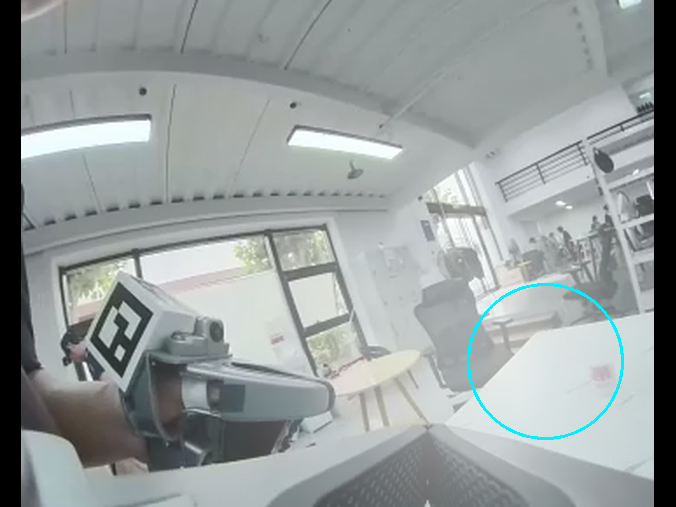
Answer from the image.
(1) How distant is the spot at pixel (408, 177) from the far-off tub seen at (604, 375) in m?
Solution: 4.33 m.
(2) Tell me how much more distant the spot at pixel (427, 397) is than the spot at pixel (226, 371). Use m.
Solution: 2.15 m.
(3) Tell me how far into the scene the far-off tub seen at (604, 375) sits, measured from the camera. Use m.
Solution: 0.28 m.
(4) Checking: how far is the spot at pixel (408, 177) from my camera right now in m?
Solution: 4.29 m.
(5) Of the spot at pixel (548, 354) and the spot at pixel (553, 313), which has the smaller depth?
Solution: The spot at pixel (548, 354).
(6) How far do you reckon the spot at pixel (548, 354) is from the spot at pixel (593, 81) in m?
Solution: 3.52 m.
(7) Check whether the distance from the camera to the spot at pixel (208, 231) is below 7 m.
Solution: Yes.
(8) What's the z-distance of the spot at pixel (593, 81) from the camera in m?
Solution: 1.91 m.
